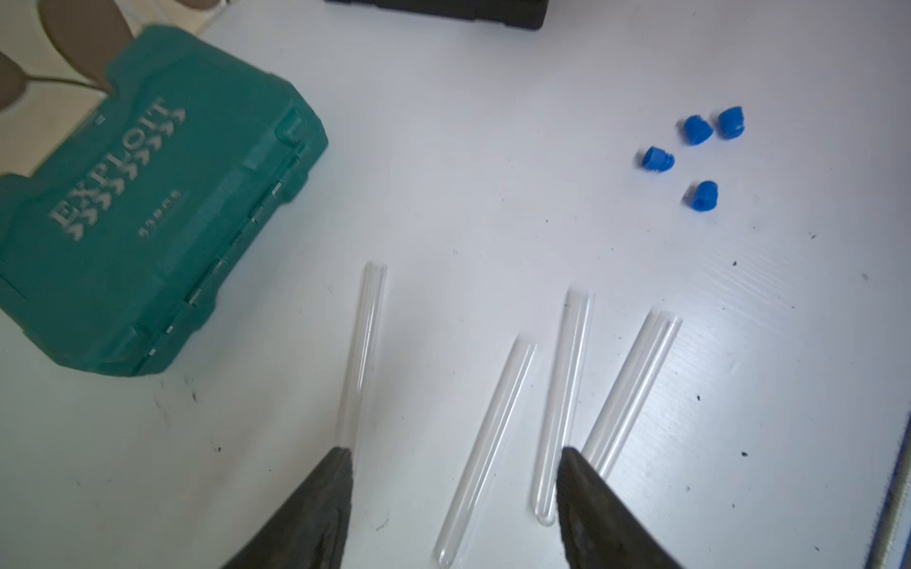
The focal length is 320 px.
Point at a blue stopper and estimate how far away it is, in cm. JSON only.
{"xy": [656, 160], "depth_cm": 26.1}
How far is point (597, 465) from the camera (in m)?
0.214
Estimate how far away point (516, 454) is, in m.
0.219
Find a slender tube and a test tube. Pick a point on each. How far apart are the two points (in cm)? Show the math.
Slender tube: pixel (577, 307), depth ~ 24.3 cm
Test tube: pixel (656, 336), depth ~ 23.4 cm
Gap across the image ~ 5.8 cm
Depth gap = 24.3 - 23.4 = 0.9 cm
Total distance = sqrt(gap across the image**2 + depth gap**2) = sqrt(5.8**2 + 0.9**2) = 5.9 cm
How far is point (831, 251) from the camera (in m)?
0.243
